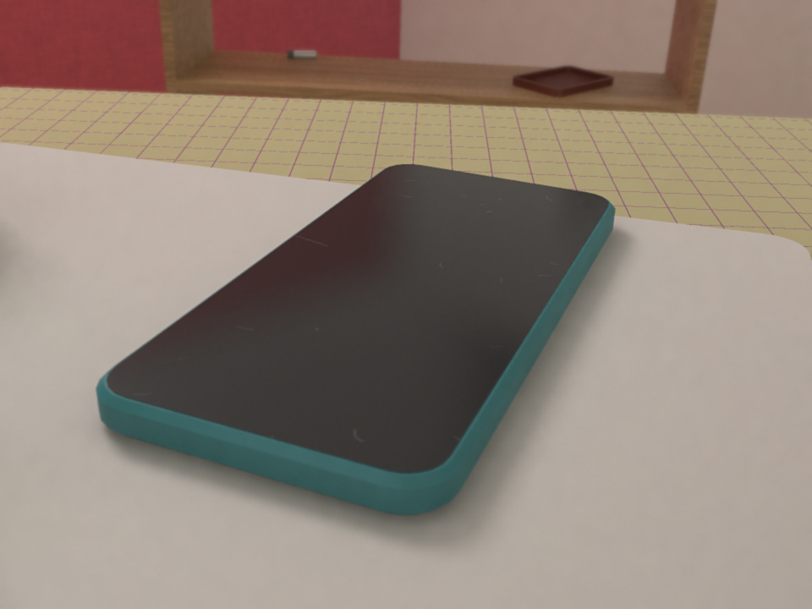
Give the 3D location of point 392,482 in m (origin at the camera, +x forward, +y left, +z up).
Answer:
(0.151, 0.002, -0.028)

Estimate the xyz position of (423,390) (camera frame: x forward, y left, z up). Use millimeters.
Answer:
(173, -3, -16)

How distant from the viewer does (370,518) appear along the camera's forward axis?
0.15 m

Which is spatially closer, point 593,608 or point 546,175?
point 593,608

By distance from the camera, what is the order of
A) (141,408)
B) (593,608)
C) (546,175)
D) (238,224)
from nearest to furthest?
(593,608)
(141,408)
(238,224)
(546,175)

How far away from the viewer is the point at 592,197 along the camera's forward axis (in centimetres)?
26.6

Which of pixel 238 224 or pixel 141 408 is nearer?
pixel 141 408

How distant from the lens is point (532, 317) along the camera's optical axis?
200mm

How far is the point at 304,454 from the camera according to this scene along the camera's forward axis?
156mm

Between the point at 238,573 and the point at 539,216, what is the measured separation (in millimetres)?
141

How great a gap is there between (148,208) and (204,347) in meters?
0.10

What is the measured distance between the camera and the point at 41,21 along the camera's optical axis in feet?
9.11

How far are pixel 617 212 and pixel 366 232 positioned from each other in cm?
8.4

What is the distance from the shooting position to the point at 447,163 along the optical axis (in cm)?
31.5

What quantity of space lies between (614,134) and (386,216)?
13.8 centimetres

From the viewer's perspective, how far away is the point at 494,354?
186 mm

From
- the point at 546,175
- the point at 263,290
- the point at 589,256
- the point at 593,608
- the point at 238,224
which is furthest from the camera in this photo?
the point at 546,175

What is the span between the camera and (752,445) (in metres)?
0.17

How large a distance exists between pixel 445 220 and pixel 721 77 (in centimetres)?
263.5

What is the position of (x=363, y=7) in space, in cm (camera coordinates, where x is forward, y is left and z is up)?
(349.6, 15.7, 109.4)

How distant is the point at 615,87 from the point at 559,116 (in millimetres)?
1250

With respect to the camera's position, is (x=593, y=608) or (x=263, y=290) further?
(x=263, y=290)

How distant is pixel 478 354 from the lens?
18.5 centimetres
